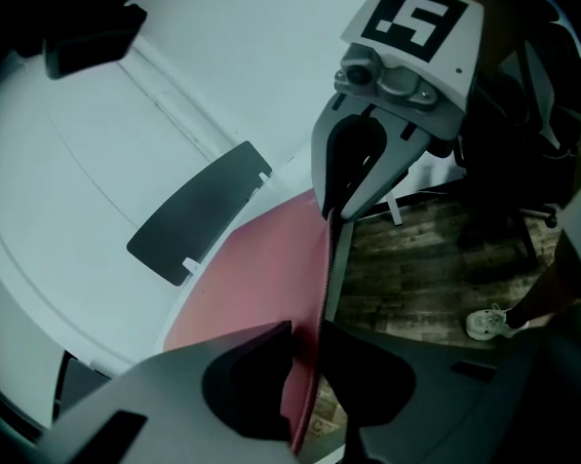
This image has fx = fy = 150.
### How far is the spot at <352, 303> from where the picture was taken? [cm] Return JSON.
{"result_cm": 80.4}

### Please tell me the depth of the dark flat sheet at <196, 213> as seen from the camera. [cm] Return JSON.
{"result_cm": 57.9}

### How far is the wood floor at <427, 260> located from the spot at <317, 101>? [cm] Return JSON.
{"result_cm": 106.1}

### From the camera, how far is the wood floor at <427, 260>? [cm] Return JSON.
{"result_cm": 66.2}

